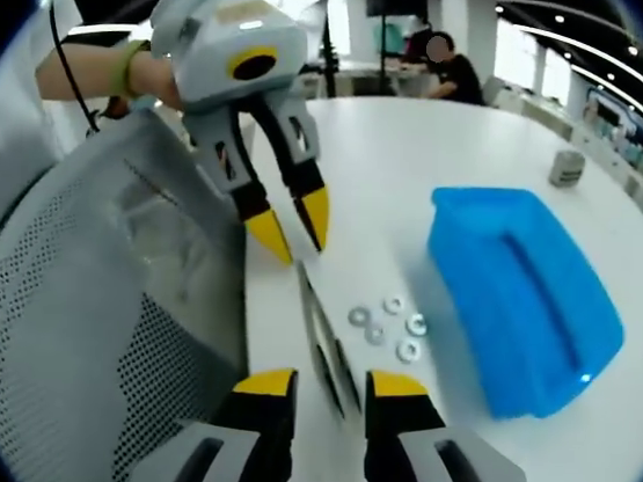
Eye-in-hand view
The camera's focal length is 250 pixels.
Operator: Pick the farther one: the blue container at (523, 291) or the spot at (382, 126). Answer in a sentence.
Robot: When the blue container at (523, 291) and the spot at (382, 126) are compared by camera distance, the farther is the spot at (382, 126).
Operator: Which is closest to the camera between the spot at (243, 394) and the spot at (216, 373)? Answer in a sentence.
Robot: Of the spot at (243, 394) and the spot at (216, 373), the one in front from the camera's view is the spot at (243, 394).
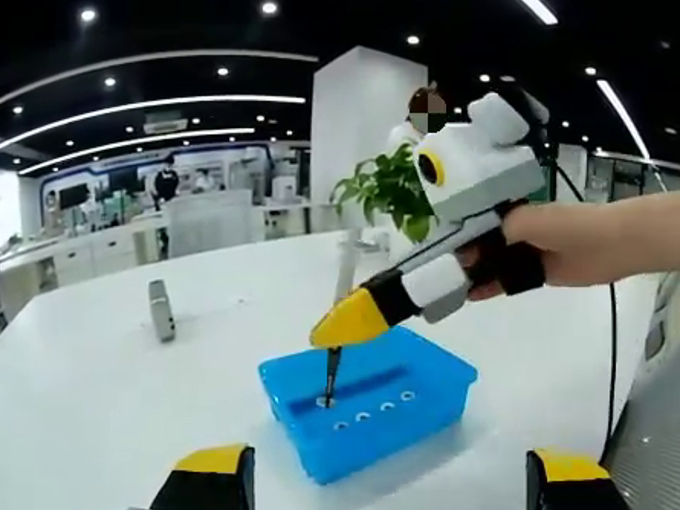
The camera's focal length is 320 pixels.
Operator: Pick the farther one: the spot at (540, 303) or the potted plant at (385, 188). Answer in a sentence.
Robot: When the spot at (540, 303) and the potted plant at (385, 188) are compared by camera distance, the farther is the potted plant at (385, 188).
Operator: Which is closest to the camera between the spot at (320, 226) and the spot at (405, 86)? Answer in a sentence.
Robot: Of the spot at (320, 226) and the spot at (405, 86), the one in front from the camera's view is the spot at (405, 86).
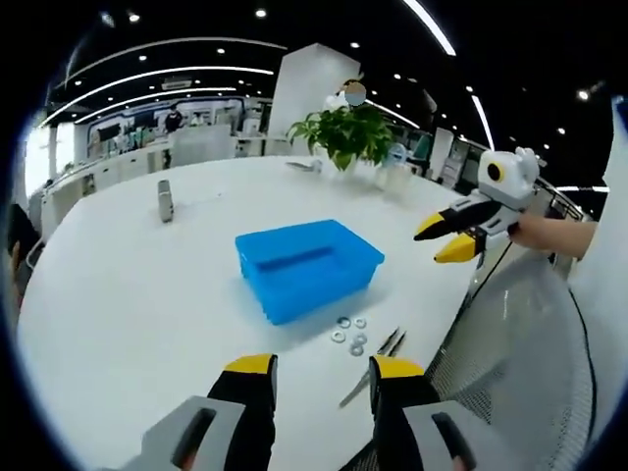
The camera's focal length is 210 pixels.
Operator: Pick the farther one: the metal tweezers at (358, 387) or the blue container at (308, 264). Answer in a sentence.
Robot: When the metal tweezers at (358, 387) and the blue container at (308, 264) are compared by camera distance, the farther is the blue container.
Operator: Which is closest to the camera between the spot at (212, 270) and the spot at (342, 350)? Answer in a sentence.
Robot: Of the spot at (212, 270) and the spot at (342, 350), the one in front from the camera's view is the spot at (342, 350).
